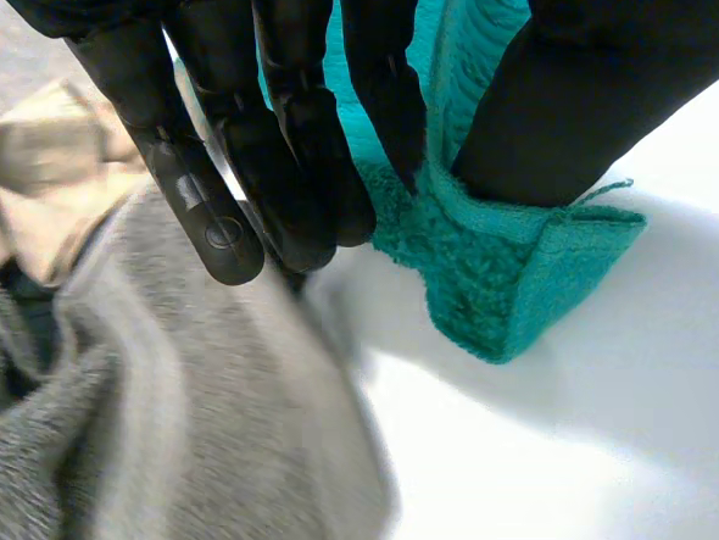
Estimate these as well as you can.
Looking at pixel (211, 307) and pixel (304, 143), the one further back is pixel (211, 307).
Measured from the camera, pixel (541, 354) is 144 millimetres away.
A string stretched from pixel (304, 143) to pixel (622, 287) would measure 101 millimetres.
The camera sees pixel (336, 399) at a depth of 164 millimetres.
From the viewpoint of this photo, pixel (241, 380) is 171 millimetres away.
The camera depth at pixel (285, 378) is 167 millimetres.
